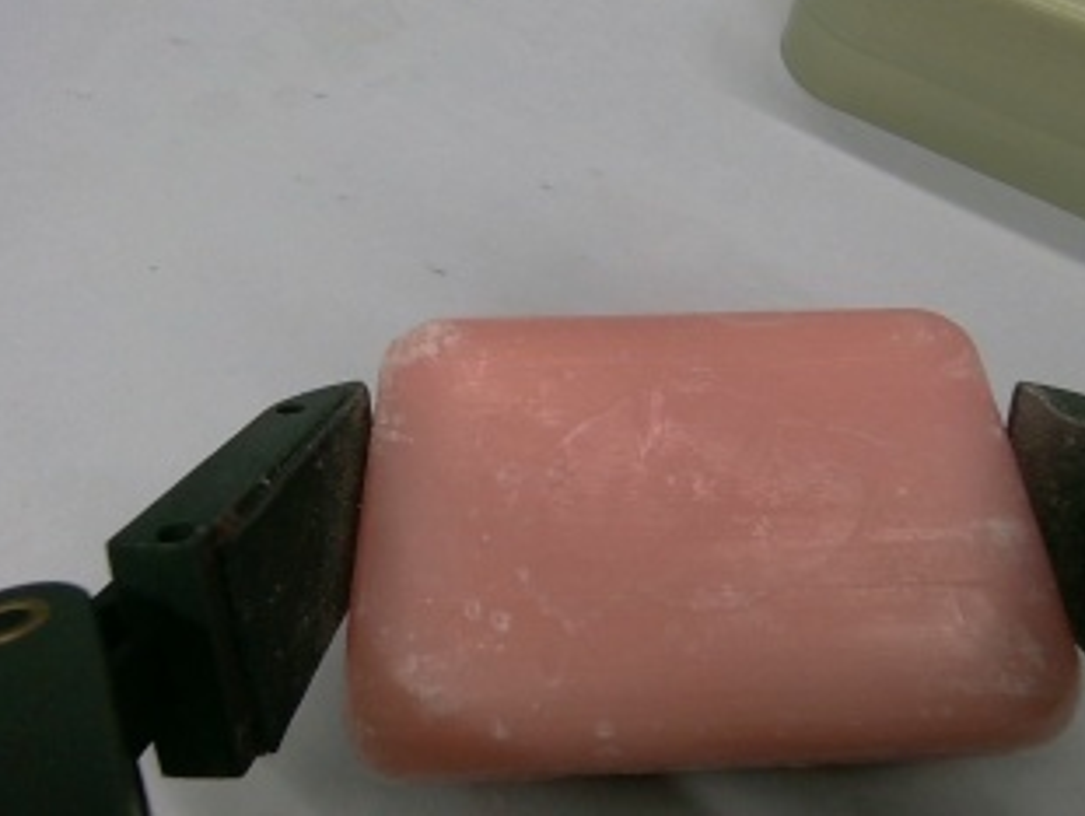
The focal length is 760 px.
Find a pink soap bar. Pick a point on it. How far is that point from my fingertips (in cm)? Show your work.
Where the fingertips would meet: pixel (682, 439), depth ≈ 11.2 cm
Pink soap bar: pixel (701, 569), depth ≈ 7.1 cm
Forward = object depth - fingertip depth = 7.1 - 11.2 = -4.1 cm
Right of the fingertips ≈ -0.1 cm
Down from the fingertips ≈ 1.0 cm
Straight-line distance = sqrt(forward^2 + right^2 + down^2) = sqrt((-4.1)^2 + (-0.1)^2 + 1.0^2) = 4.2 cm
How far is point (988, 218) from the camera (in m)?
0.142
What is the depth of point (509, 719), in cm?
6.6
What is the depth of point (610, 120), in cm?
15.2
